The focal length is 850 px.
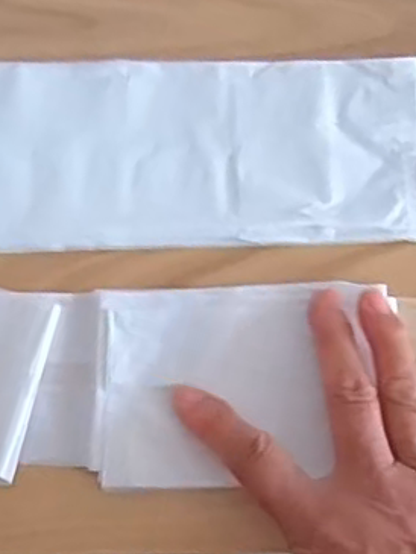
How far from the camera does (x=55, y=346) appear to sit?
1.211ft

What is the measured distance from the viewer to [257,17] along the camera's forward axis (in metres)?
0.415

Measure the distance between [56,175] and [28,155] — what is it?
0.67 inches

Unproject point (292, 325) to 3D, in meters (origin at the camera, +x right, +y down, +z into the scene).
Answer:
(0.036, 0.020, 0.366)

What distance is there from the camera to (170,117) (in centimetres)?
39.8

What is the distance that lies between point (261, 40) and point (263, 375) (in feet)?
0.541

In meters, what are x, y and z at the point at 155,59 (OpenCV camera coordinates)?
(-0.025, -0.106, 0.409)

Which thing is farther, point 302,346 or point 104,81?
point 104,81

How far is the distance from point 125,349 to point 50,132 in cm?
10.9

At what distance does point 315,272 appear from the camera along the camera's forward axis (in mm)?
382

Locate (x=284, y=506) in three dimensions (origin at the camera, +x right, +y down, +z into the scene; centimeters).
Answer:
(2.8, 8.3, 31.9)

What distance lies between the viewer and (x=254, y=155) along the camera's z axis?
39.0cm

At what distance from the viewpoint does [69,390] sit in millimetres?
364

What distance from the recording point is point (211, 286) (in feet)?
1.243

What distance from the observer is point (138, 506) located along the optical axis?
0.356 metres

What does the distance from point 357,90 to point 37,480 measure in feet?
0.743

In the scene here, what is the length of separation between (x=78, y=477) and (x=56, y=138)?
15.3 centimetres

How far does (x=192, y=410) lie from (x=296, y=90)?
0.157m

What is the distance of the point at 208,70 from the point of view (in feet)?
1.332
